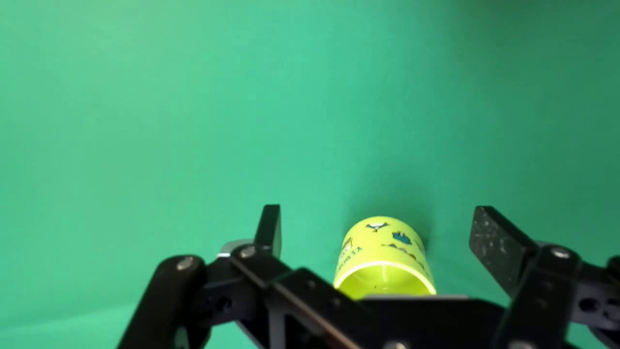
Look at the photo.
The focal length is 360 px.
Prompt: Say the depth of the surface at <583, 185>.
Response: The depth is 31.8 centimetres.

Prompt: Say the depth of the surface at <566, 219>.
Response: The depth is 32.9 centimetres.

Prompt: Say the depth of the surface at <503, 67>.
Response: The depth is 30.5 centimetres.

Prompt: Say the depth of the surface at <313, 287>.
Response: The depth is 9.1 centimetres.

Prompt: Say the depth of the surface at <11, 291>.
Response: The depth is 48.0 centimetres.

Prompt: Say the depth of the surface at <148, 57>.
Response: The depth is 35.7 centimetres.

